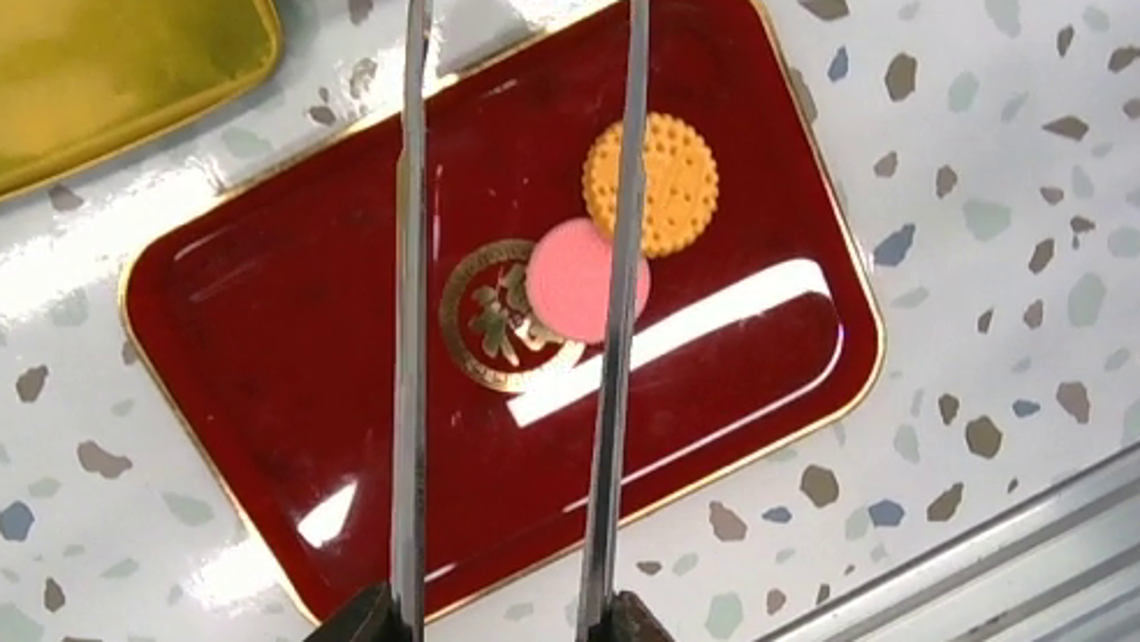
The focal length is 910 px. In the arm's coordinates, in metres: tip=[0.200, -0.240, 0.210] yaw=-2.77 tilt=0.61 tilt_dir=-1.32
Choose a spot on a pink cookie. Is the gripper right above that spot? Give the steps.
Pink cookie: pixel (568, 272)
Spot straight below the gripper: (474, 397)
Error right in the image ≈ 0.034 m
Error up in the image ≈ 0.047 m
Image right, in the arm's axes = (cos(yaw), sin(yaw)) = (cos(-2.77), sin(-2.77)) = (-0.932, -0.363)
Image up, in the arm's axes = (-sin(yaw), cos(yaw)) = (0.363, -0.932)
Move = error right × image right + error up × image up = 0.034 × (-0.932, -0.363) + 0.047 × (0.363, -0.932) = (-0.015, -0.056) m
New position = tip + move = (0.200, -0.240) + (-0.015, -0.056) = (0.185, -0.296) m
Distance to move = √((-0.015)² + (-0.056)²) = 0.058 m
Lined up (within 0.02 m)? 0.058 ≥ 0.02, so no
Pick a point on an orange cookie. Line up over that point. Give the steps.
Orange cookie: pixel (682, 193)
Spot straight below the gripper: (474, 397)
Error right in the image ≈ 0.073 m
Error up in the image ≈ 0.074 m
Image right, in the arm's axes = (cos(yaw), sin(yaw)) = (cos(-2.77), sin(-2.77)) = (-0.932, -0.363)
Image up, in the arm's axes = (-sin(yaw), cos(yaw)) = (0.363, -0.932)
Move = error right × image right + error up × image up = 0.073 × (-0.932, -0.363) + 0.074 × (0.363, -0.932) = (-0.041, -0.095) m
New position = tip + move = (0.200, -0.240) + (-0.041, -0.095) = (0.159, -0.335) m
Distance to move = √((-0.041)² + (-0.095)²) = 0.103 m
Already lined up (within 0.02 m)? 0.103 ≥ 0.02, so no
